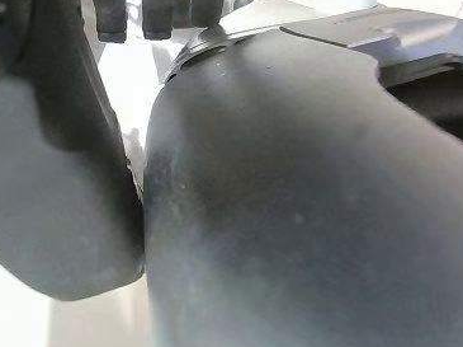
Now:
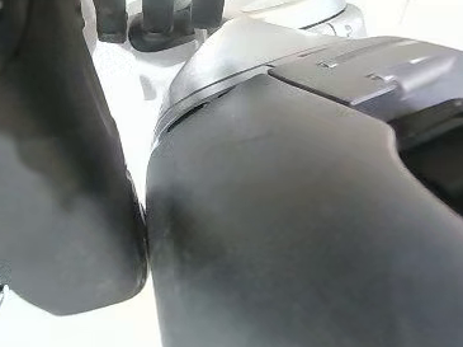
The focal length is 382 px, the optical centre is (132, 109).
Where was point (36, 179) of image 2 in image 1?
moved
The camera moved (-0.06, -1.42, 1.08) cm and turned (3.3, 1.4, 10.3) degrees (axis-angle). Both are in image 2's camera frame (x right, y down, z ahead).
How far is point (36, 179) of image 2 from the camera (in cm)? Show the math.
Same point in image 1: it moved, so can't triangulate
Depth ≈ 6.5 cm
